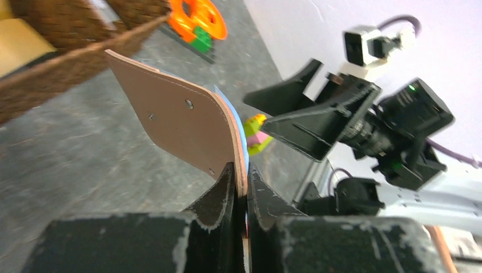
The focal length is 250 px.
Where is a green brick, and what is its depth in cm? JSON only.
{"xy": [201, 42], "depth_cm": 40.7}
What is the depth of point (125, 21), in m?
0.311
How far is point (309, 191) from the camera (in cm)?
57.6
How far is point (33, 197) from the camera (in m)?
0.190
